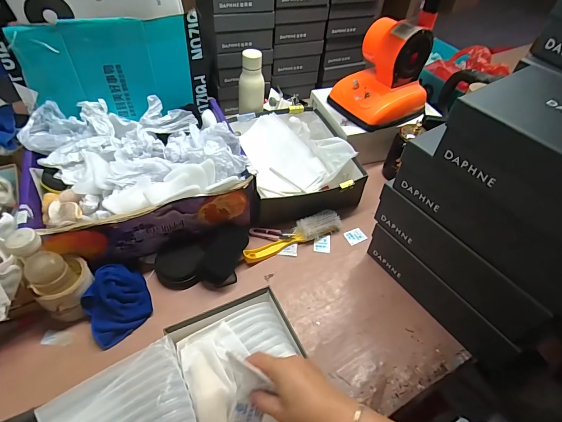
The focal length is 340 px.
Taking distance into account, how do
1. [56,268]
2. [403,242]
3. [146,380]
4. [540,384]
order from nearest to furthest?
[146,380]
[56,268]
[403,242]
[540,384]

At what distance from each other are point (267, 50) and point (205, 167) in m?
0.47

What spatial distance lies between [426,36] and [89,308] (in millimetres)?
885

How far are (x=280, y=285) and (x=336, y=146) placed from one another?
35.5 cm

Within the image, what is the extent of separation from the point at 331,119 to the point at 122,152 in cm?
49.6

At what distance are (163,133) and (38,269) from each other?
0.33 metres

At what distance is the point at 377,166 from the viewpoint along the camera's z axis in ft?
2.98

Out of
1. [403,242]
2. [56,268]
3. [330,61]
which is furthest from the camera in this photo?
[330,61]

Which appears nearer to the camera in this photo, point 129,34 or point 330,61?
point 129,34

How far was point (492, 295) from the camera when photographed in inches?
20.08

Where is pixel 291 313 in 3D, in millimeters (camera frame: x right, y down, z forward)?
(19, 189, 632)

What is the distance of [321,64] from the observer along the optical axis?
3.514ft

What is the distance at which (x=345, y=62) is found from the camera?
110.8 centimetres

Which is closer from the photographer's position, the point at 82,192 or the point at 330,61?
the point at 82,192

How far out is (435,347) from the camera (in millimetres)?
596

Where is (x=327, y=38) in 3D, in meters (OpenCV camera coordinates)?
(0.138, -0.511, 1.011)

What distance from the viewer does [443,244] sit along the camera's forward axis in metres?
0.55

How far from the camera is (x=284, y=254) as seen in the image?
2.347 ft

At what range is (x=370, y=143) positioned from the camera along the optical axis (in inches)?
35.38

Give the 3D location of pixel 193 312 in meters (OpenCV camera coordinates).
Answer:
(-0.158, 0.184, 0.619)

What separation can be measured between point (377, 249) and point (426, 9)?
21.96 inches

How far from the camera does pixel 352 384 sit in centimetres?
55.3

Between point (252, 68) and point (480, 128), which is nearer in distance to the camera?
point (480, 128)
